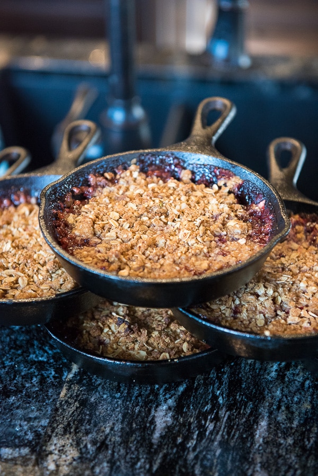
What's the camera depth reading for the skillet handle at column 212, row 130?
540 mm
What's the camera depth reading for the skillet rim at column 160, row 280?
409 mm
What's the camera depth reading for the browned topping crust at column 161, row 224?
471 mm
